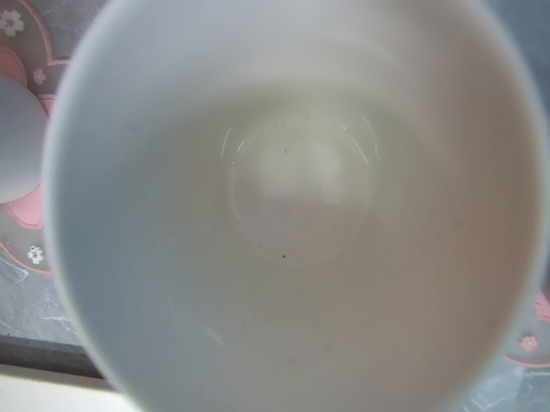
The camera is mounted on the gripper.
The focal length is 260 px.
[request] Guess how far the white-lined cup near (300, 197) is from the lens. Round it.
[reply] 13 centimetres
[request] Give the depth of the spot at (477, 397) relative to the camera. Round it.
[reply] 14 centimetres
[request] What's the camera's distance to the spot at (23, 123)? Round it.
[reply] 14 centimetres
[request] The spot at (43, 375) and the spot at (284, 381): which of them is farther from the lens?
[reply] the spot at (43, 375)
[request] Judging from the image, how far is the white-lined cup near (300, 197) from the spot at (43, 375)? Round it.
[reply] 18 centimetres
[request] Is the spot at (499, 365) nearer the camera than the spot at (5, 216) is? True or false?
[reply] true
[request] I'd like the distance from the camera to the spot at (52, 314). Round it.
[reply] 17 centimetres
